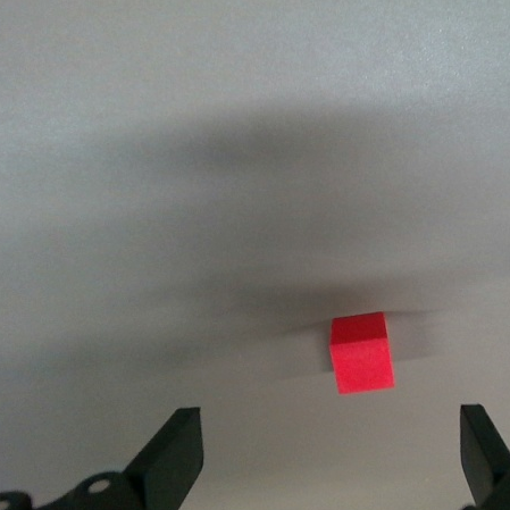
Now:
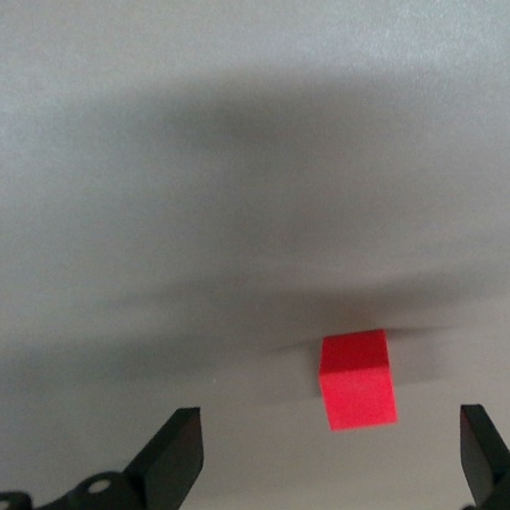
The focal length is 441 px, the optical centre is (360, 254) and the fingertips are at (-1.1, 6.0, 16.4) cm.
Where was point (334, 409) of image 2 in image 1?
[342, 375]
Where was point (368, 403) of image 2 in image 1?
[371, 369]
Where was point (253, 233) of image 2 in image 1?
[270, 234]
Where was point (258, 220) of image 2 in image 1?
[274, 224]
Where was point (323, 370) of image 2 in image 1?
[332, 343]
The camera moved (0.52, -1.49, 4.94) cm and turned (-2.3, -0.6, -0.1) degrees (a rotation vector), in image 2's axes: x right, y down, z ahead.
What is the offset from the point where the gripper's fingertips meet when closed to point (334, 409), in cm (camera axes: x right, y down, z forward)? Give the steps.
In image 1: (342, 375)
Lens distortion: small
Corrected for the turn = (342, 375) rotated by (2.3, 0.6, 0.1) degrees = (347, 356)
Parallax in y = 356 − 409 = -53 px
Pixels from centre = 356 − 254 = 102 px
Depth = (focal length × move down − pixels from centre × move ahead) ÷ parallax = (441 × (-1.49) − 102 × 4.94) ÷ (-53) = (-657.09 − 503.88) ÷ (-53) = -1160.97 ÷ (-53) = 21.9 cm
Right of the camera = (x − centre x) × depth ÷ focal length = (334 − 360) × 21.9 ÷ 441 = -1.3 cm
Down from the camera = (y − centre y) × depth ÷ focal length = (409 − 254) × 21.9 ÷ 441 = 7.7 cm
From the fingertips = (right, down, depth) − fingertips = (-1.3, 7.7, 21.9) − (-1.1, 6.0, 16.4) = (-0.2, 1.7, 5.5) cm
Is that point where the fingertips would close? no
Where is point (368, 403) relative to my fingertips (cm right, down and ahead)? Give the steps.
In image 1: (371, 369)
Lens distortion: small
Corrected for the turn = (371, 369) rotated by (2.3, 0.6, 0.1) degrees = (375, 350)
Parallax in y = 350 − 403 = -53 px
Pixels from centre = 350 − 254 = 96 px
Depth = (focal length × move down − pixels from centre × move ahead) ÷ parallax = (441 × (-1.49) − 96 × 4.94) ÷ (-53) = (-657.09 − 474.24) ÷ (-53) = -1131.33 ÷ (-53) = 21.3 cm
Right of the camera = (x − centre x) × depth ÷ focal length = (368 − 360) × 21.3 ÷ 441 = 0.4 cm
Down from the camera = (y − centre y) × depth ÷ focal length = (403 − 254) × 21.3 ÷ 441 = 7.2 cm
From the fingertips = (right, down, depth) − fingertips = (0.4, 7.2, 21.3) − (-1.1, 6.0, 16.4) = (1.5, 1.2, 4.9) cm
Is that point where the fingertips would close? no
